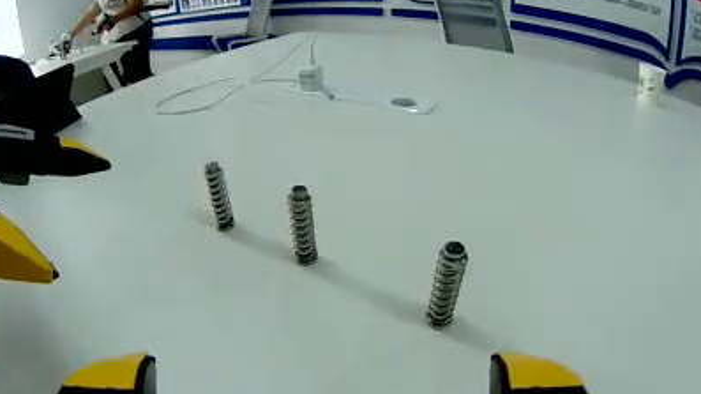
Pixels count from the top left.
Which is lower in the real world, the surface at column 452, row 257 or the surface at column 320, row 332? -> the surface at column 320, row 332
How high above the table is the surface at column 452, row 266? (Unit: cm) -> 4.9 centimetres
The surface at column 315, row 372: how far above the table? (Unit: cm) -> 0.0 centimetres
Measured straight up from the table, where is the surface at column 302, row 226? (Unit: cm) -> 3.2 centimetres
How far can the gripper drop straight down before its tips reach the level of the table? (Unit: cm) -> 6.3 centimetres
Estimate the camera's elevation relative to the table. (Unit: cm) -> 18.0 centimetres
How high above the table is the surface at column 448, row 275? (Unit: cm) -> 4.3 centimetres
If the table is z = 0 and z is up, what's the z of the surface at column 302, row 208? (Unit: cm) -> 4.5 centimetres
